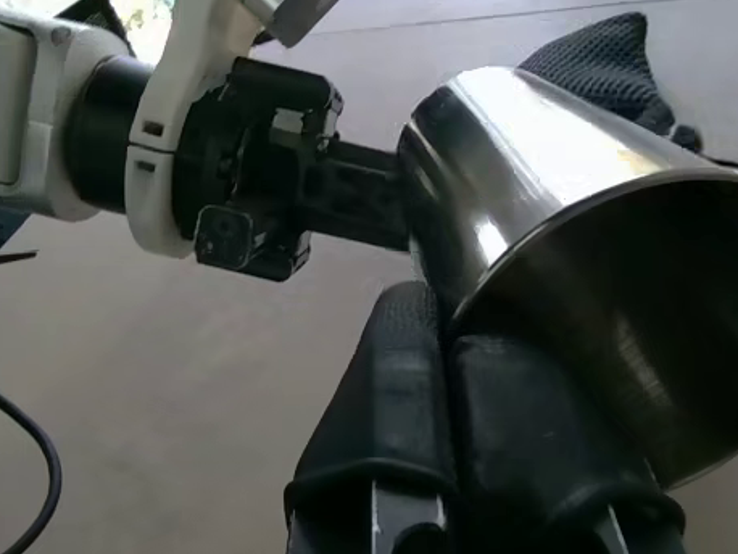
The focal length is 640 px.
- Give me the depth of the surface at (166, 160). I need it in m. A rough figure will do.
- Maybe 0.17 m.
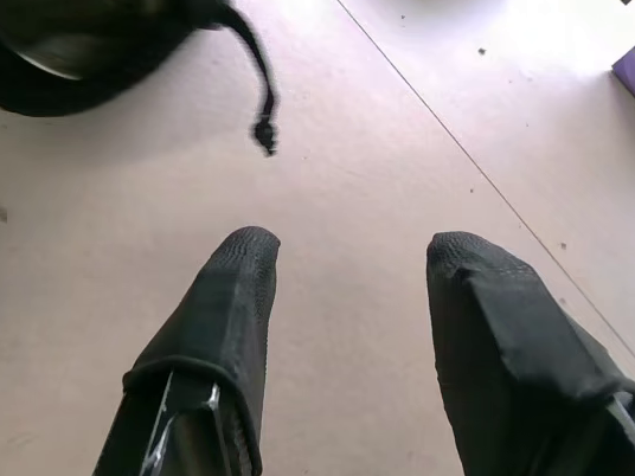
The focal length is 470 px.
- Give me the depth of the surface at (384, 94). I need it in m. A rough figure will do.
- Maybe 0.26 m.
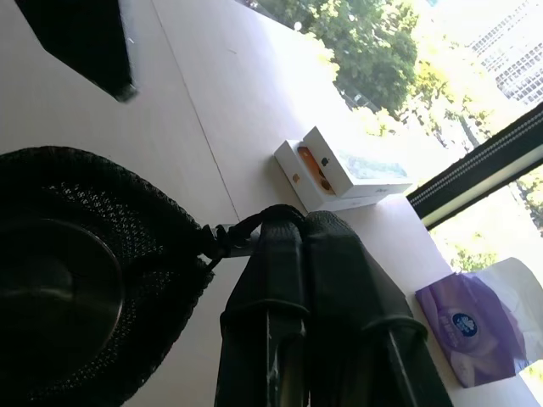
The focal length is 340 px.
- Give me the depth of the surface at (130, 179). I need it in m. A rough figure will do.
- Maybe 0.13 m.
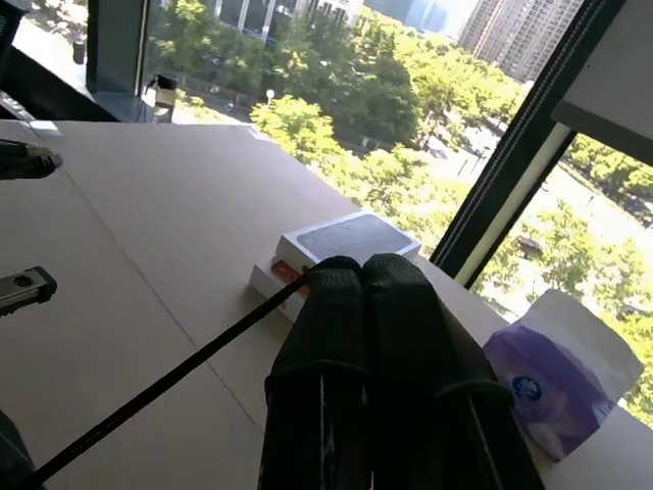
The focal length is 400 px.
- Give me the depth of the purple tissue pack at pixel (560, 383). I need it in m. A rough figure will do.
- Maybe 0.40 m.
